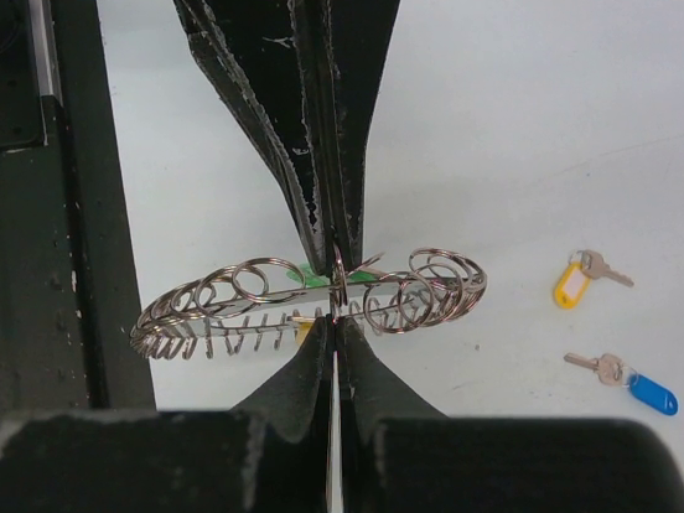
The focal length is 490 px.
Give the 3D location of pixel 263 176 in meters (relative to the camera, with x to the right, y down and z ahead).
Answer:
(-0.064, -0.064, 0.394)

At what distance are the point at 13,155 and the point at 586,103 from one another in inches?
19.53

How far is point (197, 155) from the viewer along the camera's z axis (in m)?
0.389

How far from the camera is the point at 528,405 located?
1.257 ft

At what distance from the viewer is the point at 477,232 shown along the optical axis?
1.352 feet

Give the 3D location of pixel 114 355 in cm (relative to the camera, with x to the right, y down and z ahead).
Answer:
(-16.5, 7.2, 34.7)

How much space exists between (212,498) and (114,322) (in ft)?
1.184

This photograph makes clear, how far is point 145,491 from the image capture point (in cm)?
3.1

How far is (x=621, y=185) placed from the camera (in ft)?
1.469

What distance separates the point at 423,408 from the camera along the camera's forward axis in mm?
81

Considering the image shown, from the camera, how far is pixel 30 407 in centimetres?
32.3

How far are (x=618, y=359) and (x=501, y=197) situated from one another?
16.9 centimetres

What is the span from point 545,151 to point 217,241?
11.88 inches

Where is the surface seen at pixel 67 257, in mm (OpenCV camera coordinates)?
(-201, 1, 351)

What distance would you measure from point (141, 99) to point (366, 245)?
0.217 meters

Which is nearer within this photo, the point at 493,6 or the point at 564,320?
the point at 564,320

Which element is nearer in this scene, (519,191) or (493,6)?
(519,191)

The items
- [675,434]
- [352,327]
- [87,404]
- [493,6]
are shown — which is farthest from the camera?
[493,6]

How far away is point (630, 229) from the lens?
1.436 ft

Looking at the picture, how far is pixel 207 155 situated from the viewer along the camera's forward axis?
39.0cm

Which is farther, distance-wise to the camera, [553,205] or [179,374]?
[553,205]

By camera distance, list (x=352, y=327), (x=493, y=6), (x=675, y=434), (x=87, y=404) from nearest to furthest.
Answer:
(x=352, y=327)
(x=87, y=404)
(x=675, y=434)
(x=493, y=6)

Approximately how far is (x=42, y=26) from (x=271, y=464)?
46.5 cm
